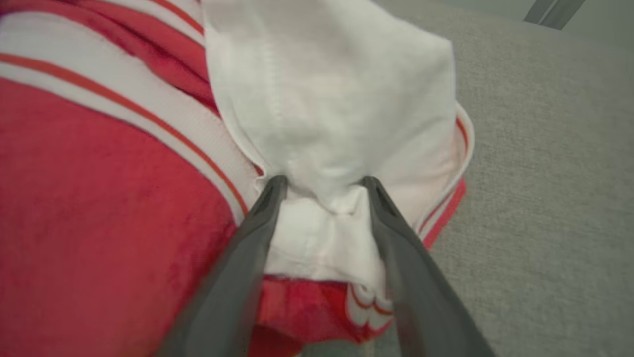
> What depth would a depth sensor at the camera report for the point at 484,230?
10.6 centimetres
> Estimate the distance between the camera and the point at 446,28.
19.4 centimetres
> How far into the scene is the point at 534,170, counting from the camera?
12.1 centimetres
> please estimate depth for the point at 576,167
12.2 centimetres
